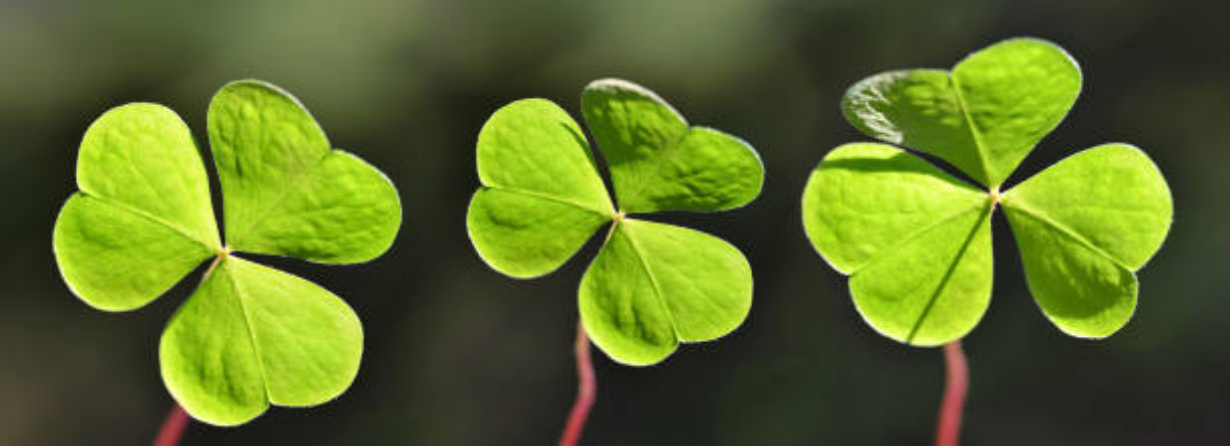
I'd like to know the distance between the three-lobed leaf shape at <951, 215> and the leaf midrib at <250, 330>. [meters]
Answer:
Approximately 0.054 metres.
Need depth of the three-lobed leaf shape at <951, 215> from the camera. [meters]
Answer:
Approximately 0.097 metres.
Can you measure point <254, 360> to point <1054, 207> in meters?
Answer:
Approximately 0.062 metres.
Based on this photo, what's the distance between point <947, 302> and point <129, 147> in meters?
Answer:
Approximately 0.062 metres.
